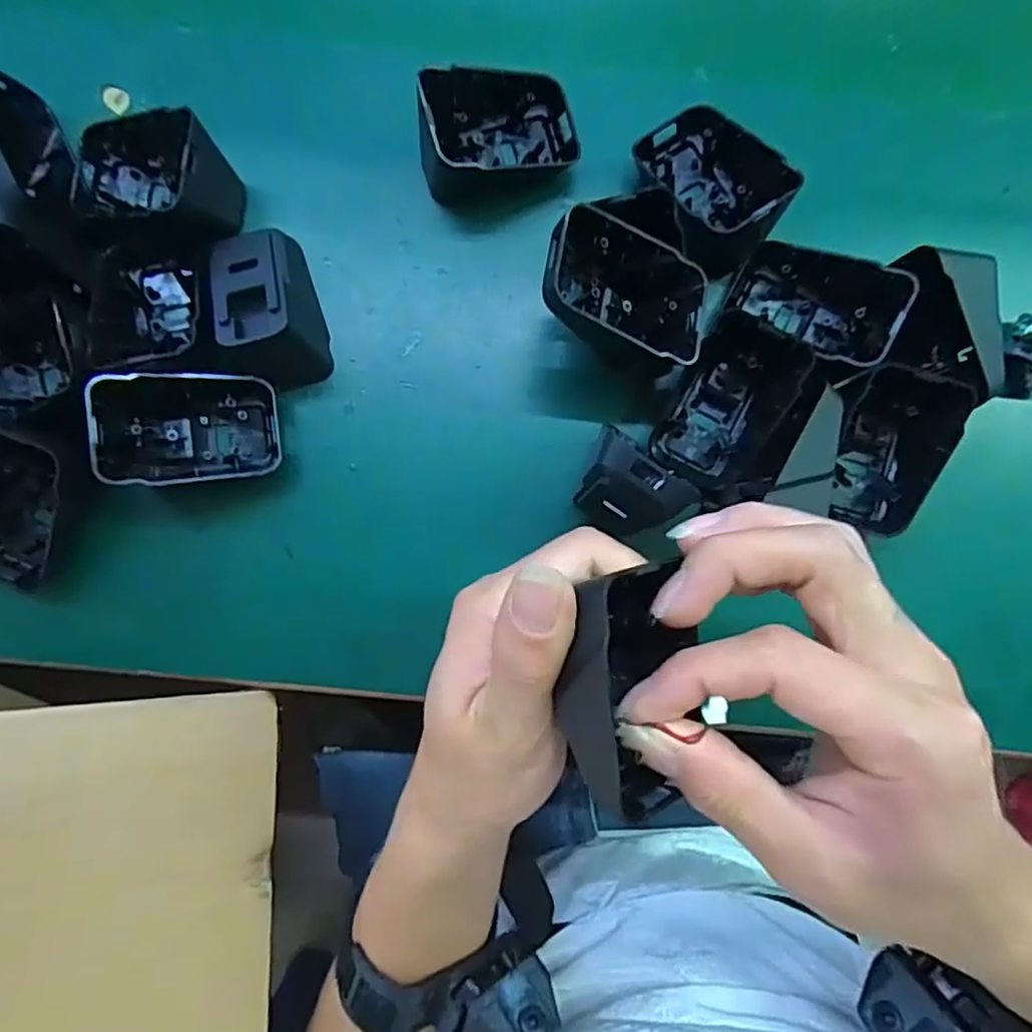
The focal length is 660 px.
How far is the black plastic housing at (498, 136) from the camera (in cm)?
28.6
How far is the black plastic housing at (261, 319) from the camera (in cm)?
28.1
